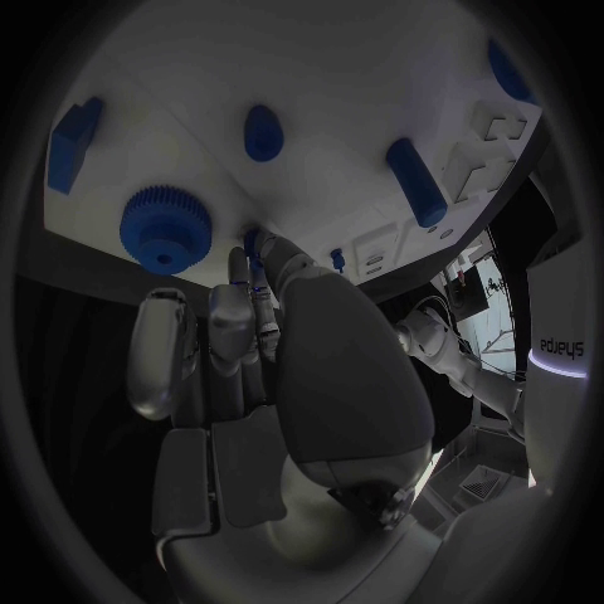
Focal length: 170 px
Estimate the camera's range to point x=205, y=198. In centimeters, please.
9 cm from the camera.
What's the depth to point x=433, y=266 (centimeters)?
Point x=433, y=266 sits about 38 cm away.
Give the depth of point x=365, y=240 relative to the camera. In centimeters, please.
17 cm, roughly.
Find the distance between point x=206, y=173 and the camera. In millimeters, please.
Roughly 73 mm.
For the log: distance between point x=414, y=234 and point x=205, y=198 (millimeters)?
Roughly 222 mm.
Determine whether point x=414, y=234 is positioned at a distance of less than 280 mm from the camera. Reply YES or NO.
YES.
